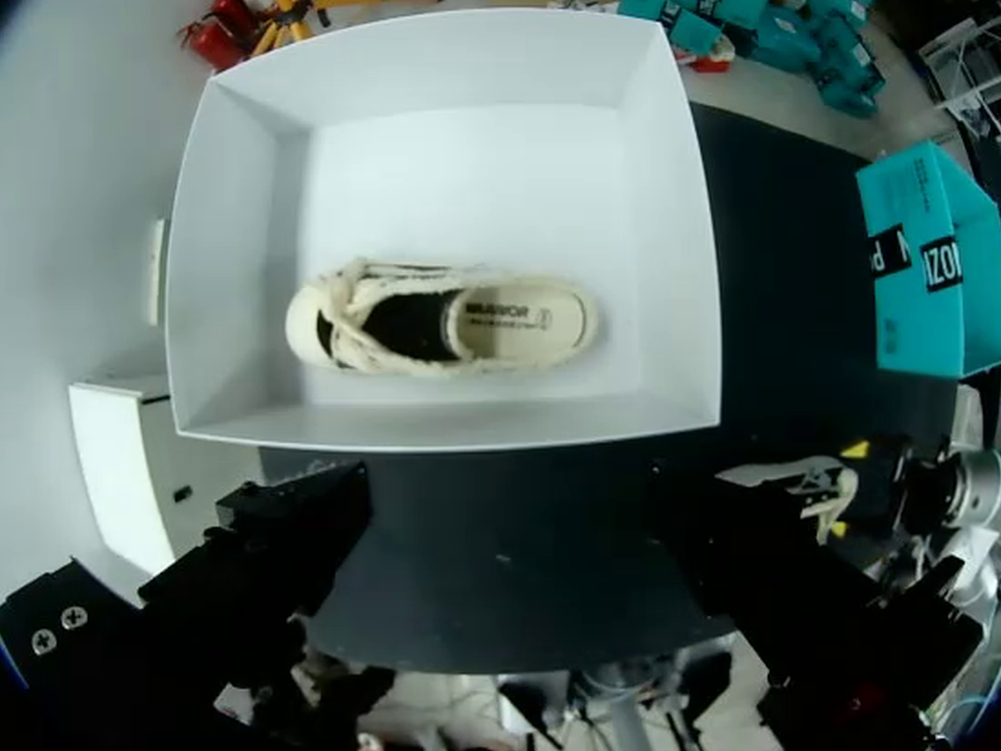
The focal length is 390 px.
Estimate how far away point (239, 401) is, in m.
0.29
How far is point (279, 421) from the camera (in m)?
0.26
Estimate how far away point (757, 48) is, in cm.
106.6
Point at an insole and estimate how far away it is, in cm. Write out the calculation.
Position in the image: (509, 323)
Opposite edges: (520, 360), (524, 287)
Span in the image = √((524 - 520)² + (360 - 287)²) = 73 px
True span ≈ 6.0 cm
Depth = focal length · true span / span in the image = 390 · 6.0 / 73 = 32.1 cm
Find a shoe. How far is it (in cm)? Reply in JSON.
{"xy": [376, 316], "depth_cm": 28.8}
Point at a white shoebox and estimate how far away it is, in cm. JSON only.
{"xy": [518, 141], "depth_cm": 33.9}
